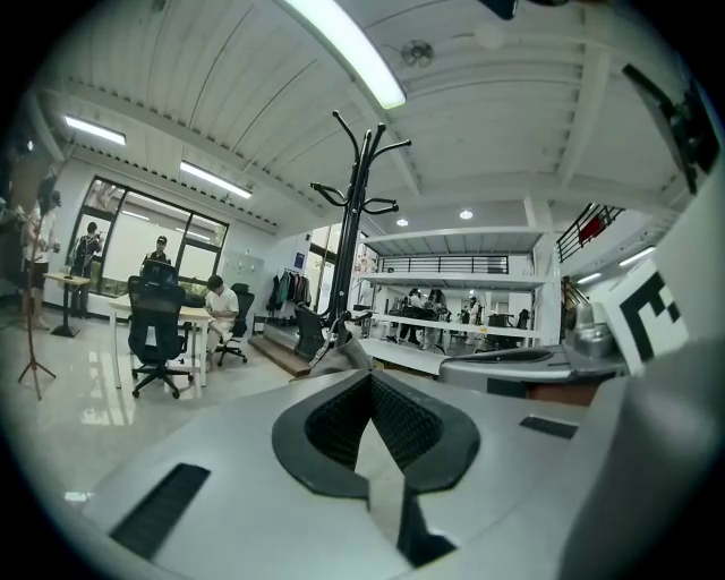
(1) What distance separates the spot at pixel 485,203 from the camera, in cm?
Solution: Maybe 208.8cm.
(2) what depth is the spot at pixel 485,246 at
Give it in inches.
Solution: 59.7in or so.
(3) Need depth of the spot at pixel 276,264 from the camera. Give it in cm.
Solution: Its depth is about 402.3cm.
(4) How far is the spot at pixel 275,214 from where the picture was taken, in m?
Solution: That's 3.429m.
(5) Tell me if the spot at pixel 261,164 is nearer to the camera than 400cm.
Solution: Yes
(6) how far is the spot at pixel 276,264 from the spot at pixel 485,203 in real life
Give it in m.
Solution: It's about 4.503m.
